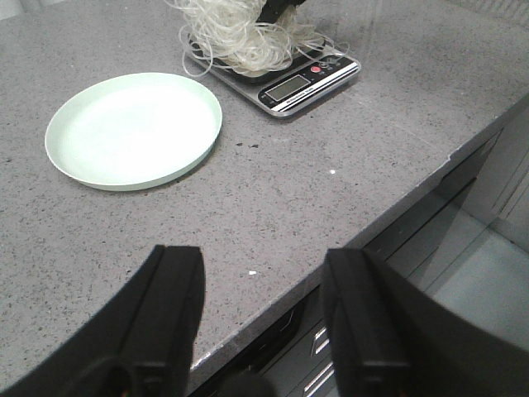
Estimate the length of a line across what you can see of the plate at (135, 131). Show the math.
Physical size ~ 17.9 cm
Edge pixels: (47, 153), (221, 110)
Size in pixels = sqrt((221 - 47)**2 + (153 - 110)**2) = 179 px
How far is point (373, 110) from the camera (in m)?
0.476
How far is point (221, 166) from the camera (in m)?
0.416
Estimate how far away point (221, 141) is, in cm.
44.2
